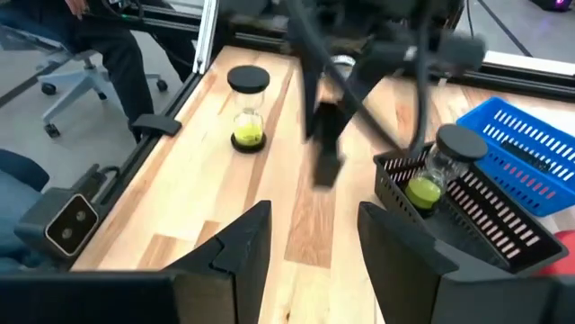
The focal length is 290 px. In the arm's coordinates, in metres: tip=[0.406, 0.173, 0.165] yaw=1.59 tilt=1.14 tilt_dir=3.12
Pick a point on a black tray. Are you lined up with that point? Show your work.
Black tray: at (478, 220)
Where the gripper would land if lowered straight down: below the image
Offset right in the image ~ 0.214 m
Offset up in the image ~ 0.117 m
Image right, in the arm's axes = (cos(yaw), sin(yaw)) = (cos(1.59), sin(1.59)) = (-0.019, 1.000)
Image up, in the arm's axes = (-sin(yaw), cos(yaw)) = (-1.000, -0.019)
Move = offset right * image right + offset up * image up = 0.214 * (-0.019, 1.000) + 0.117 * (-1.000, -0.019) = (-0.121, 0.212) m
Target = tip + move = (0.406, 0.173) + (-0.121, 0.212) = (0.285, 0.385) m
Distance to move = sqrt((-0.121)**2 + 0.212**2) = 0.244 m
Lined up (within 0.02 m)? 0.244 >= 0.02, so no
